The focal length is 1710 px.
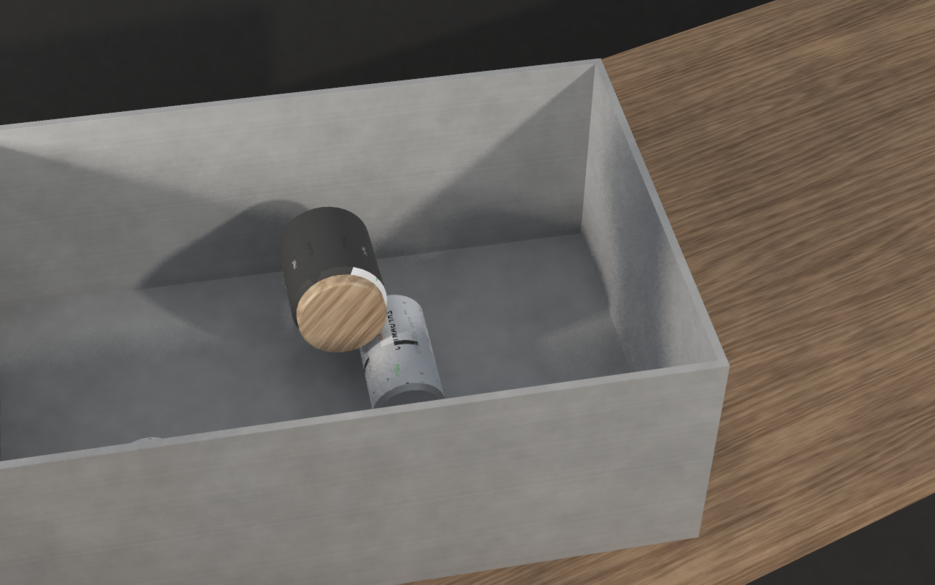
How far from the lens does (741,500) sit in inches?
59.65

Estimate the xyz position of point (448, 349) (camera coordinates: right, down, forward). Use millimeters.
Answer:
(-18, 54, 1636)

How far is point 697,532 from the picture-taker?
4.857 feet

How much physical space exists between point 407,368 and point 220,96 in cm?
73.7

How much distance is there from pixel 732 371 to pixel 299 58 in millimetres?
806

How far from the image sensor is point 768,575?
2.514 meters

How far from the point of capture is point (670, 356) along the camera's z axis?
1471mm

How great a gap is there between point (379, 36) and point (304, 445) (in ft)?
3.343

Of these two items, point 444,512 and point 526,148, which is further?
point 526,148

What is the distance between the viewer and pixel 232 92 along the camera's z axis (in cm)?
214.8

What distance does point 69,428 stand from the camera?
1558 millimetres

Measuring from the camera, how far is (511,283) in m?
1.701

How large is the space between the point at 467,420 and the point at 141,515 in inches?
10.33

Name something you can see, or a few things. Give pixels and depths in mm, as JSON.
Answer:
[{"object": "can", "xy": [401, 358], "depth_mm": 1536}]

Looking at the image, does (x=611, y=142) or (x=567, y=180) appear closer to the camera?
(x=611, y=142)

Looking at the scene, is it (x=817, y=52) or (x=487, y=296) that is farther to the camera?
(x=817, y=52)

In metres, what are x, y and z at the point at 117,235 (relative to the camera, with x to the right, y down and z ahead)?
(-0.335, -0.054, 1.632)

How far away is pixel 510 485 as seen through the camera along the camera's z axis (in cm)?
138.2
